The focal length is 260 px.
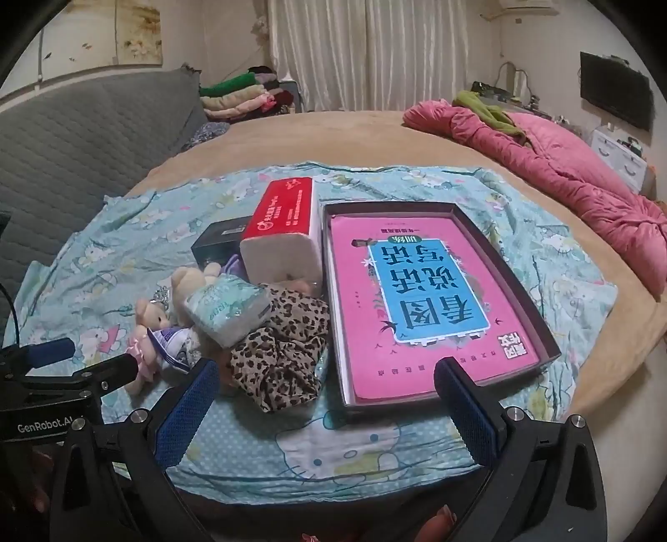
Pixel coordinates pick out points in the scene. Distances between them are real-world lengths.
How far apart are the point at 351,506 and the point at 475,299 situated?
0.836 feet

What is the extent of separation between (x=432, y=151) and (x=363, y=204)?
54.7 cm

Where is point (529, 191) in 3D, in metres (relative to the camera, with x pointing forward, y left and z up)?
(0.520, -0.558, 0.263)

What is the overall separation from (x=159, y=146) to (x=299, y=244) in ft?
4.01

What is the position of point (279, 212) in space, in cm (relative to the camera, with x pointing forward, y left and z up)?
(27.0, 5.4, 7.9)

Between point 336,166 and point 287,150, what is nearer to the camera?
point 336,166

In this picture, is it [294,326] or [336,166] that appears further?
[336,166]

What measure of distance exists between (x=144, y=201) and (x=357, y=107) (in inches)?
102.51

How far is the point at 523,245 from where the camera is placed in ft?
1.11

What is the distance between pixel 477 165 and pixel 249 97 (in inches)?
64.86

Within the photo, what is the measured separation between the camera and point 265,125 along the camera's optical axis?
1213mm

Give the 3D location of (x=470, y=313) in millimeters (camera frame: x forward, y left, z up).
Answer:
(255, -157, -31)

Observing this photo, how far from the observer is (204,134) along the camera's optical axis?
1163 millimetres

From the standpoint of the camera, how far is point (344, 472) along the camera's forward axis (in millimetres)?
166

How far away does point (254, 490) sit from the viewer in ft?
0.53

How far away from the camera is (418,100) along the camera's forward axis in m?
2.27

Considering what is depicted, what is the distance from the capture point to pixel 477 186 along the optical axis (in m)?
0.52

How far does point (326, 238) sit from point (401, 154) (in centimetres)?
52.1

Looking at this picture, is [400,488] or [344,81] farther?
[344,81]

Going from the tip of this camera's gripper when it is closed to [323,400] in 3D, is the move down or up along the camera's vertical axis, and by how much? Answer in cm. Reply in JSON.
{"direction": "down", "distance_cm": 6.0}

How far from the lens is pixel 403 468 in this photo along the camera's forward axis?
0.16 meters

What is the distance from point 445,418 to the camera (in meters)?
0.17

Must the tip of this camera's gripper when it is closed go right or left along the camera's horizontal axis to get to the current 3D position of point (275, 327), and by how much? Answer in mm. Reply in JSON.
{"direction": "left", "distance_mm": 43}

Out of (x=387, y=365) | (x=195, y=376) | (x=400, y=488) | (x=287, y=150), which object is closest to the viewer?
(x=195, y=376)

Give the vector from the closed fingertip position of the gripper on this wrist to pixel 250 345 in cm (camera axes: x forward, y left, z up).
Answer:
(4.7, 5.7, -0.7)

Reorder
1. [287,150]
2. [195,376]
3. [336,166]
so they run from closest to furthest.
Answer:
[195,376] → [336,166] → [287,150]

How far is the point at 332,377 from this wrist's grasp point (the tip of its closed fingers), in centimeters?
9.8
